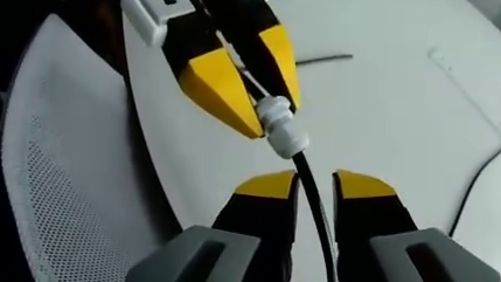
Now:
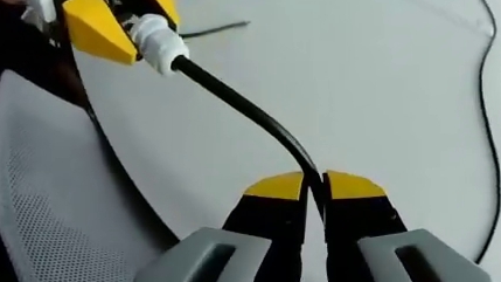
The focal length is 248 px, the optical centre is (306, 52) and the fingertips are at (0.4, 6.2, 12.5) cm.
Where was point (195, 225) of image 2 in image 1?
[191, 221]
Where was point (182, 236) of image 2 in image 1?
[183, 227]
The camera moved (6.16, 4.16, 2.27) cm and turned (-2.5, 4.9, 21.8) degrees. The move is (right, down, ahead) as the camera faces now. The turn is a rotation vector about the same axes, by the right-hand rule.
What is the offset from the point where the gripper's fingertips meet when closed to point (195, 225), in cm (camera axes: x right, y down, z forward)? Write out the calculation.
Same point in image 1: (191, 221)
Lens distortion: too large to triangulate
Depth by eye ≈ 18.2 cm
Right of the camera ≈ -11.0 cm
Down from the camera ≈ 17.1 cm
From the fingertips = (right, down, depth) - fingertips = (-11.0, 17.1, 18.2) - (0.4, 6.2, 12.5) = (-11.4, 10.9, 5.7) cm
Would closing now pinch that exact spot? no
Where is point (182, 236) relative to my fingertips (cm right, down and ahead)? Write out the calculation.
Same point in image 1: (183, 227)
Lens distortion: too large to triangulate
Depth by eye ≈ 17.0 cm
Right of the camera ≈ -12.3 cm
Down from the camera ≈ 18.2 cm
From the fingertips = (right, down, depth) - fingertips = (-12.3, 18.2, 17.0) - (0.4, 6.2, 12.5) = (-12.7, 12.0, 4.5) cm
Would closing now pinch that exact spot? no
